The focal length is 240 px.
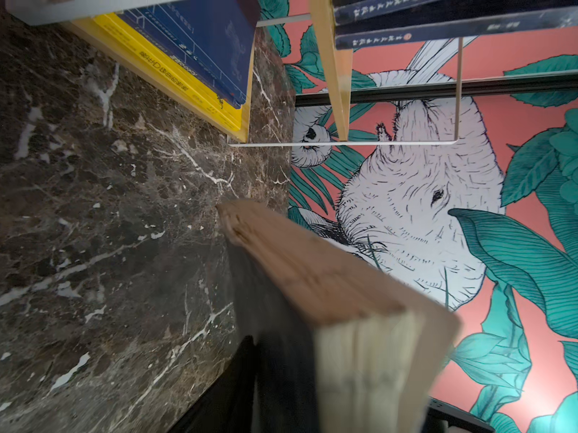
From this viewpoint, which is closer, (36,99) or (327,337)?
(327,337)

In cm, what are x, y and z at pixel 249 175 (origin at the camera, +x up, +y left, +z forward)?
(8.4, 8.7, 52.6)

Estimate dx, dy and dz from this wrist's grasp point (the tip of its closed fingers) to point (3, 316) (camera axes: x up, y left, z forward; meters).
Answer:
(-0.017, 0.197, 0.074)

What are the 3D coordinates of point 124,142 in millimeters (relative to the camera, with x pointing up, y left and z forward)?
(71, 168, 245)

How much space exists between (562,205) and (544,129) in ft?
0.681

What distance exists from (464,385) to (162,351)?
84.7 cm

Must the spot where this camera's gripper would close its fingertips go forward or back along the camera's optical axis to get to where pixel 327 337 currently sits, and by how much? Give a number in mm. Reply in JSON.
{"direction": "back", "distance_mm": 30}

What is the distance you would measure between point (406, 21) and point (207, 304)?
0.416 meters

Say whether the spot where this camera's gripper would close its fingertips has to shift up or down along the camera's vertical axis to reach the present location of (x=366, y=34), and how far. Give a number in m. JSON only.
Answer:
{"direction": "up", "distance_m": 0.165}

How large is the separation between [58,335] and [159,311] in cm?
11.1

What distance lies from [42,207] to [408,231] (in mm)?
834

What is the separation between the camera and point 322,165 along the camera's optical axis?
87.8 cm

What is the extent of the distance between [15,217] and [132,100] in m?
0.143

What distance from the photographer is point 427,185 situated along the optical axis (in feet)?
2.561

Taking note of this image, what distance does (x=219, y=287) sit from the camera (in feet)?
1.448

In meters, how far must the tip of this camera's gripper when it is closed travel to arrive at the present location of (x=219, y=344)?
0.417

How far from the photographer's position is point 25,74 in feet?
0.554

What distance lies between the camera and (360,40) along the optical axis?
0.169 m

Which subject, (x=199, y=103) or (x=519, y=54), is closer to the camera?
(x=199, y=103)

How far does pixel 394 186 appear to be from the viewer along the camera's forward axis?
2.650 ft

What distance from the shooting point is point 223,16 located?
26.1 cm

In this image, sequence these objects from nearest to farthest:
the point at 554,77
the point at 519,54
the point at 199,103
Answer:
the point at 199,103 → the point at 519,54 → the point at 554,77

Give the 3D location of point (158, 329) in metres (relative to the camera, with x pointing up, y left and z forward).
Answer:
(-0.133, 0.164, 0.309)

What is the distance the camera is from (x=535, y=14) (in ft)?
0.456

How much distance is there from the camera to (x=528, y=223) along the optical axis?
702 millimetres

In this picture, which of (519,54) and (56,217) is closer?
(56,217)

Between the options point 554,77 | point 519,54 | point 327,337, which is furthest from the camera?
point 554,77
